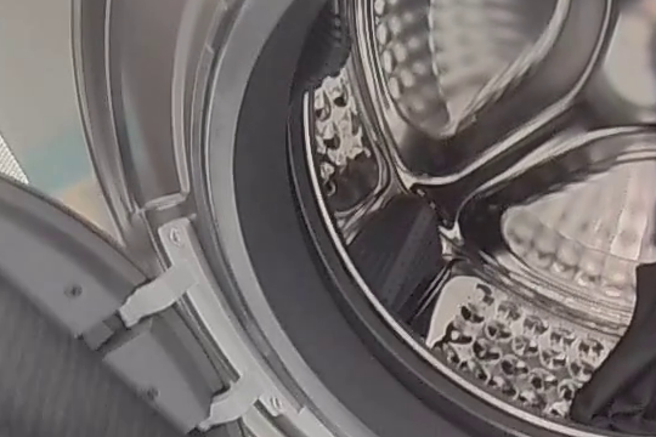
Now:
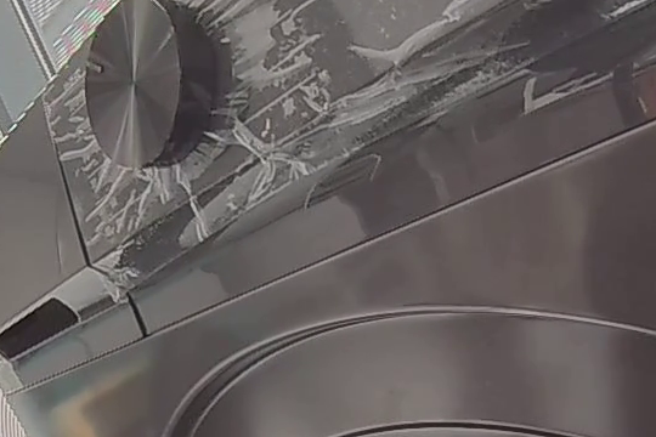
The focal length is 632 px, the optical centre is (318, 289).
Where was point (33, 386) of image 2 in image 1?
out of view
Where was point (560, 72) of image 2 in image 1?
out of view
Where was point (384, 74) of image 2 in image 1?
out of view
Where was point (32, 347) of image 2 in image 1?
out of view
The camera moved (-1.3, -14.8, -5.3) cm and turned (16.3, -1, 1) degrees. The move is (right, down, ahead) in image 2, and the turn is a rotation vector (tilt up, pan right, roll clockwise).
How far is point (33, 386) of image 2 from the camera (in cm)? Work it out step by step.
Same point in image 1: out of view, so can't triangulate
Depth by eye ≈ 37.3 cm
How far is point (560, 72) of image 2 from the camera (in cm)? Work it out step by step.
Same point in image 1: out of view, so can't triangulate
Depth by eye ≈ 14.0 cm
